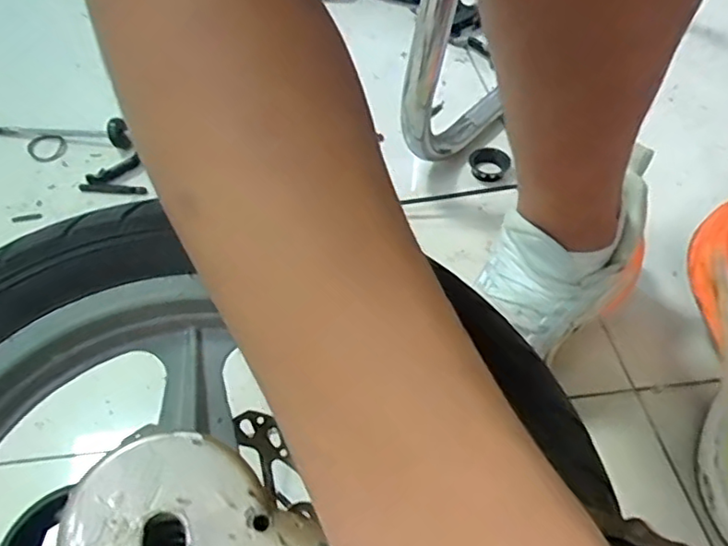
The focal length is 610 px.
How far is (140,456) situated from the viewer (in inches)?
6.42

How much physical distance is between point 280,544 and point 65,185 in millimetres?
564

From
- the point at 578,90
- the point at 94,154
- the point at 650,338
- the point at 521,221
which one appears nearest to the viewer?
the point at 578,90

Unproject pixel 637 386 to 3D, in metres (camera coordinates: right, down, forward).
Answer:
(0.211, 0.088, 0.487)

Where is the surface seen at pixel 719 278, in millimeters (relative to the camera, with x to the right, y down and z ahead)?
(257, 4, 461)

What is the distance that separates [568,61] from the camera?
26.3 centimetres

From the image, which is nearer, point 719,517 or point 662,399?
point 719,517

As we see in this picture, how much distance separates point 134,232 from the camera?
0.763 ft

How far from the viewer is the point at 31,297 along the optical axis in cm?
22.0

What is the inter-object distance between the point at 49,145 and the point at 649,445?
64.1 cm

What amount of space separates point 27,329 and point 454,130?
516 millimetres

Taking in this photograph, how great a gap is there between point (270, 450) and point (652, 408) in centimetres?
33.2

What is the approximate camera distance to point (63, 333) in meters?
0.220

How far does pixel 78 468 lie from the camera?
431mm

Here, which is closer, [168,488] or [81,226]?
[168,488]

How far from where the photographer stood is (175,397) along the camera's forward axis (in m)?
0.231

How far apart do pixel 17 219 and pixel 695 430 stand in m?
0.618

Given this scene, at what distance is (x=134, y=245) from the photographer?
0.759ft

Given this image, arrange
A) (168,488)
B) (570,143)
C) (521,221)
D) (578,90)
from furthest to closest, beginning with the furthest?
1. (521,221)
2. (570,143)
3. (578,90)
4. (168,488)

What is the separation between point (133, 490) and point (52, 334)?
8.9 cm

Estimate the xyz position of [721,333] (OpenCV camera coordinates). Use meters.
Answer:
(0.259, 0.044, 0.462)

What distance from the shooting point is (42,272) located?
0.729 feet

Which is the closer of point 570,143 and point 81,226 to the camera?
point 81,226
